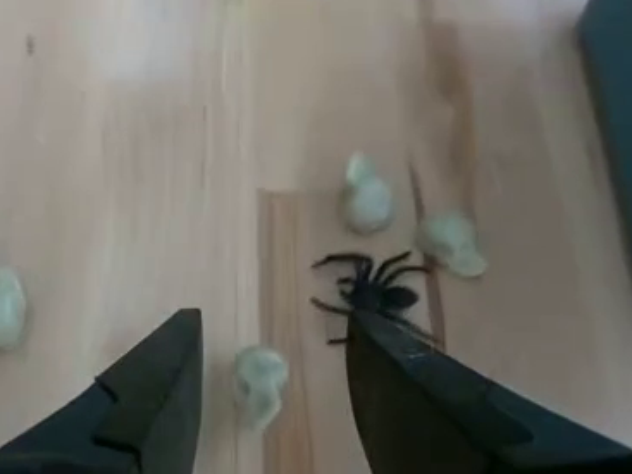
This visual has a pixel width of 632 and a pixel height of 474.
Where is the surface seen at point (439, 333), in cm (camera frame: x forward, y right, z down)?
(14.6, 3.0, 2.4)

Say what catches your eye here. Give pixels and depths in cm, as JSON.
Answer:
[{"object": "black spider", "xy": [376, 290], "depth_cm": 14.5}, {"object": "pale trinket", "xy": [259, 386], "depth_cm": 13.0}]

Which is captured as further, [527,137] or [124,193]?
[527,137]

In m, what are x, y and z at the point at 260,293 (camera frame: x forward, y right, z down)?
(0.141, -0.014, 0.014)

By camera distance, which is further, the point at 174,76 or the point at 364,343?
the point at 174,76

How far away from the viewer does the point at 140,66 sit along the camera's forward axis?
16.2 centimetres

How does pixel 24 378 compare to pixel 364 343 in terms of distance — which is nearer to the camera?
pixel 364 343

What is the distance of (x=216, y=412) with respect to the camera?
12.7 centimetres

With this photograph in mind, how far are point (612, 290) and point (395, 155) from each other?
6.7 centimetres

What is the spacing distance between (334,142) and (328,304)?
4.9 centimetres

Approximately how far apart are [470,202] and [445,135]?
2.2 cm

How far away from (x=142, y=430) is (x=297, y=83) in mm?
130

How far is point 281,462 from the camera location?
0.413 feet

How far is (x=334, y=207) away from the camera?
0.155m

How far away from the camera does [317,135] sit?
164 millimetres

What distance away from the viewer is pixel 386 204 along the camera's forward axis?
0.150 meters

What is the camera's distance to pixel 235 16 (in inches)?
6.96

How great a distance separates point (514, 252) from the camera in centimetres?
16.0
